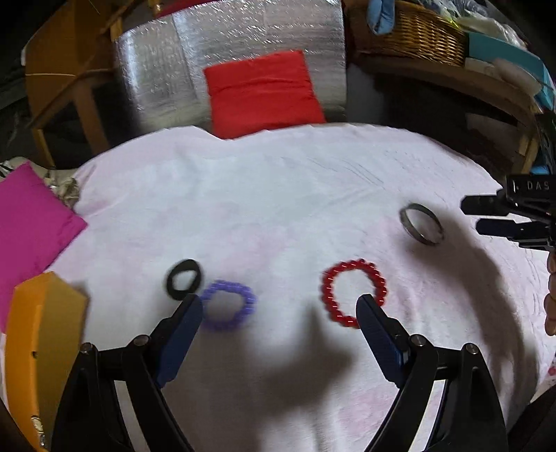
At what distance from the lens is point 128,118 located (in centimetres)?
69.1

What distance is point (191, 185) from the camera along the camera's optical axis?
1.149 feet

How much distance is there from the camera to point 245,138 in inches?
20.44

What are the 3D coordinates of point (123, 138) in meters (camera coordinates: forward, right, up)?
(0.697, -0.686, 0.449)

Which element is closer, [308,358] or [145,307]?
[308,358]

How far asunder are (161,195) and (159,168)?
0.12 meters

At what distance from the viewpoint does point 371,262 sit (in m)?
0.19

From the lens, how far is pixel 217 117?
63.3cm

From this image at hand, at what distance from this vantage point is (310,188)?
29.0 centimetres

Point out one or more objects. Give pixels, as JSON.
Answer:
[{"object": "purple bead bracelet", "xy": [228, 305]}, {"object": "wicker basket", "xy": [410, 31]}, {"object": "red bead bracelet", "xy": [353, 292]}, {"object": "silver foil panel", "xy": [181, 58]}, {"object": "silver bangle", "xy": [422, 223]}, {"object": "magenta cushion", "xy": [27, 222]}]

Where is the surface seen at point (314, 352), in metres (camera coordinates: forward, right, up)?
(0.142, 0.028, -0.085)

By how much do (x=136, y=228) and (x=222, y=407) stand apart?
0.940 feet

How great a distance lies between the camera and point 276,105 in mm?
632

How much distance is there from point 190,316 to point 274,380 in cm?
8.5

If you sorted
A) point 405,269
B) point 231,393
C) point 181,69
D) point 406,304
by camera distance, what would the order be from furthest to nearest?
point 181,69, point 405,269, point 406,304, point 231,393

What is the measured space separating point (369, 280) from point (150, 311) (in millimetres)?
216

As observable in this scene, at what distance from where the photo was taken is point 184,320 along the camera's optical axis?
0.09 m

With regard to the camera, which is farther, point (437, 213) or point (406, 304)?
point (437, 213)
